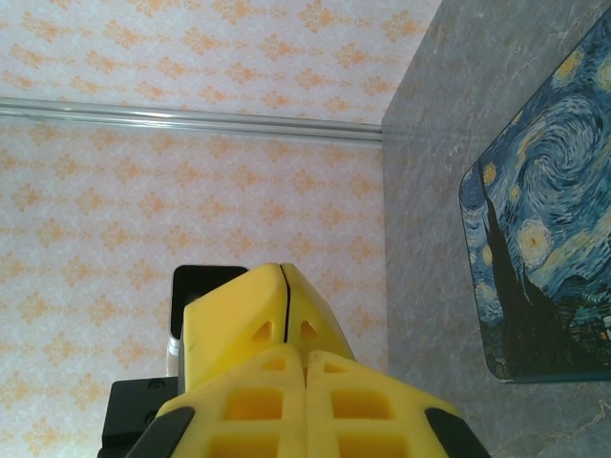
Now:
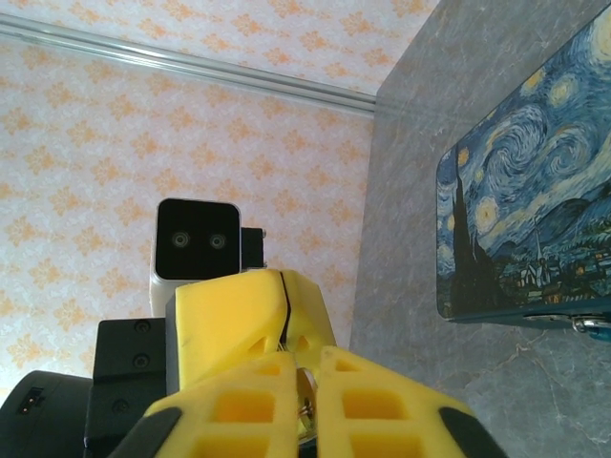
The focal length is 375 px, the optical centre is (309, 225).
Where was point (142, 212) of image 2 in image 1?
[154, 273]
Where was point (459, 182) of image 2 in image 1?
[490, 205]
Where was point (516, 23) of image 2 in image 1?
[522, 20]
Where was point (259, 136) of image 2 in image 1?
[266, 181]
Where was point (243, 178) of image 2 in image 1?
[255, 226]
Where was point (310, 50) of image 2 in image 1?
[307, 88]
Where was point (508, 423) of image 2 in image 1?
out of view
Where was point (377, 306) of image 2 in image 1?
[413, 351]
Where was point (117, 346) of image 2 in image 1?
moved
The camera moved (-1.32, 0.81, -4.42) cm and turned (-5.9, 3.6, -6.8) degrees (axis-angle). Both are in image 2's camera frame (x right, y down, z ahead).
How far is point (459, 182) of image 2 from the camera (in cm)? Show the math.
In image 1: (490, 205)
Lens distortion: small
Without the rotation = (490, 205) rotated by (5.9, -3.6, 6.8) degrees = (466, 187)
Shift in x = 466 - 459 = 7 px, too small to triangulate
Depth by eye ≈ 26.2 cm
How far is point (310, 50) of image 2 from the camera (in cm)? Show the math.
In image 1: (307, 88)
Lens distortion: small
Without the rotation = (307, 88) rotated by (5.9, -3.6, 6.8) degrees = (302, 42)
Shift in x = 302 - 310 = -8 px, too small to triangulate
Depth by eye ≈ 71.8 cm
